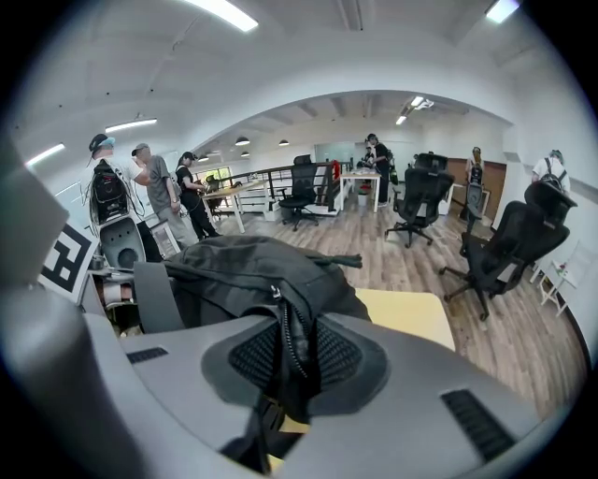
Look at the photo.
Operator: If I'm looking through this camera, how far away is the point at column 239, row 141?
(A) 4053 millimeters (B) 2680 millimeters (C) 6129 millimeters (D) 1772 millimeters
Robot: (A)
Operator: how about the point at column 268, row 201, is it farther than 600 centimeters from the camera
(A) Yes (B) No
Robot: (B)
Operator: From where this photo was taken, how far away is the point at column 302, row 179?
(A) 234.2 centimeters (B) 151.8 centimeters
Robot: (A)
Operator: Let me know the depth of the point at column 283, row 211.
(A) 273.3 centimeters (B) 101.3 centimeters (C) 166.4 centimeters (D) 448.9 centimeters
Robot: (A)
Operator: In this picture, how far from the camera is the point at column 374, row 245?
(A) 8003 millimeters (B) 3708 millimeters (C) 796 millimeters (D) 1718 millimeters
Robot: (D)
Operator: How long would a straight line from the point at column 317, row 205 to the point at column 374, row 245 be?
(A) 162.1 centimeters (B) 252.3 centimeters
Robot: (A)
